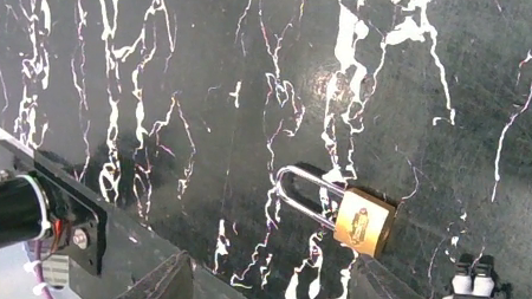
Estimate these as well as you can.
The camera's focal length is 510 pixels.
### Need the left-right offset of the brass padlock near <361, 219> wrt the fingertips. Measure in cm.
5.2 cm to the right.

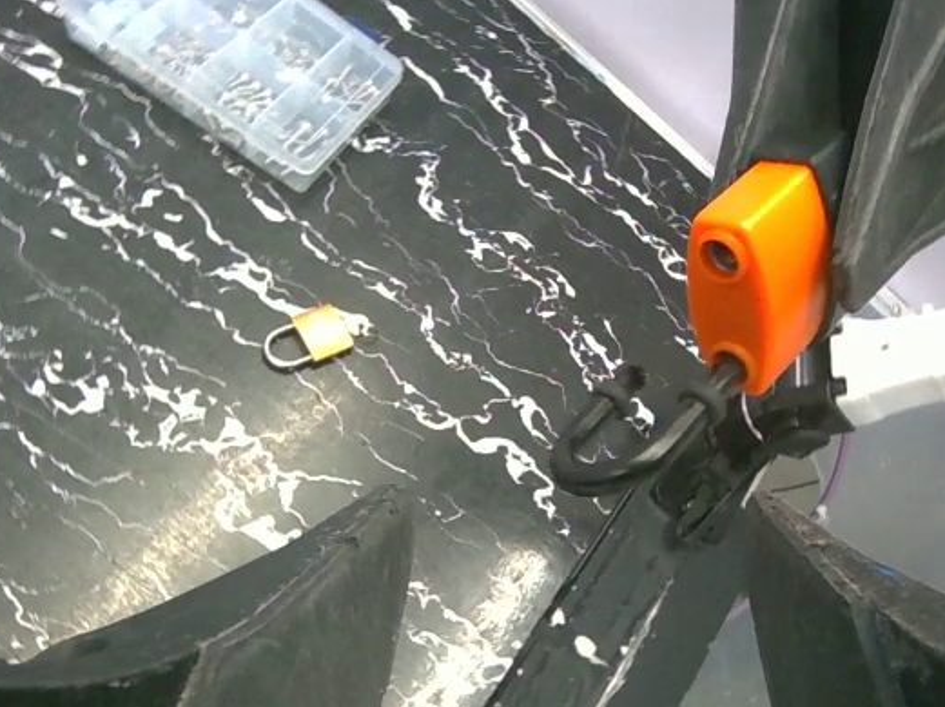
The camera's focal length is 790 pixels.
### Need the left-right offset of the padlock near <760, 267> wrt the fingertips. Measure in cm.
3.6 cm to the right.

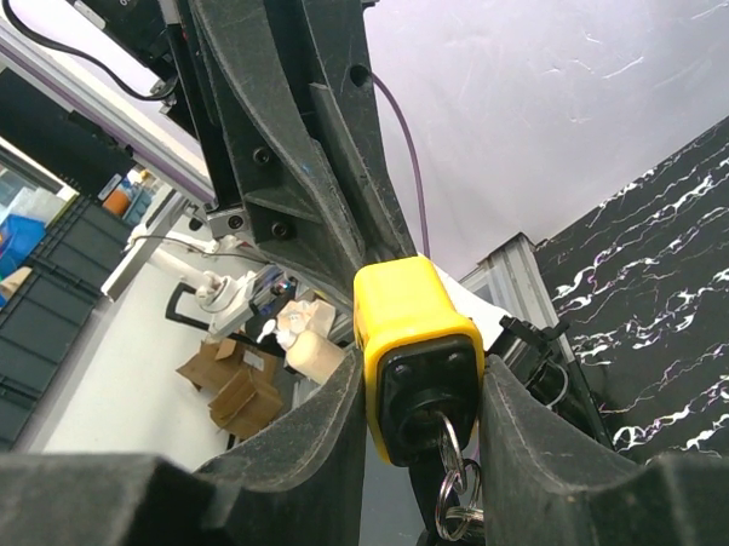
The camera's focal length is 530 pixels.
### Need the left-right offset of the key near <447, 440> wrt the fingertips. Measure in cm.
1.1 cm to the right.

